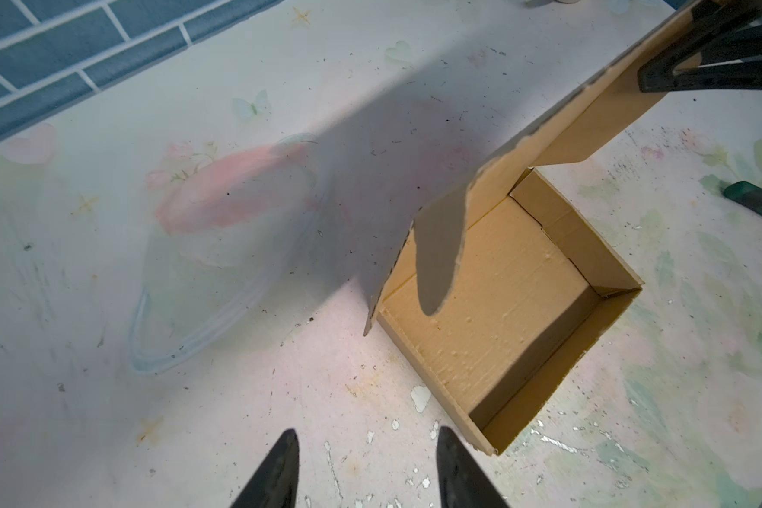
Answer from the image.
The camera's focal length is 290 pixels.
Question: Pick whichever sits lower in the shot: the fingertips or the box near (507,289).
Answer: The fingertips are lower in the shot.

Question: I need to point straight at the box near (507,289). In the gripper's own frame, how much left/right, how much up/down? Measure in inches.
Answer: Go 5.8 inches to the right and 2.3 inches down.

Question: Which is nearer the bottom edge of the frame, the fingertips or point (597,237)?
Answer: The fingertips are closer to the bottom edge than point (597,237).

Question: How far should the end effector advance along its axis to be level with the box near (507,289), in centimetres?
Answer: Approximately 19.2 centimetres.

